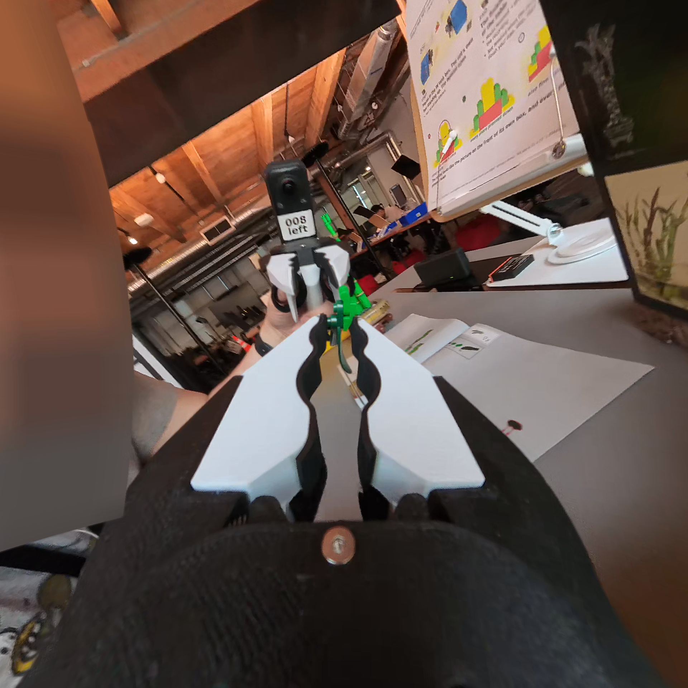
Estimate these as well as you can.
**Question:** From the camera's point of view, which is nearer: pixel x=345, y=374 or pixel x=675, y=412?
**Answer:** Pixel x=675, y=412

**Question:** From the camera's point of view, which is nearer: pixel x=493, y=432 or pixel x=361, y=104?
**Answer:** Pixel x=493, y=432

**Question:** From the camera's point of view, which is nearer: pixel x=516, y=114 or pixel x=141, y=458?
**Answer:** Pixel x=516, y=114

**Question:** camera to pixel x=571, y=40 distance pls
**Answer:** 6.0 inches

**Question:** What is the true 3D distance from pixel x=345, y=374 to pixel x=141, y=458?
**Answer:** 12.1 inches

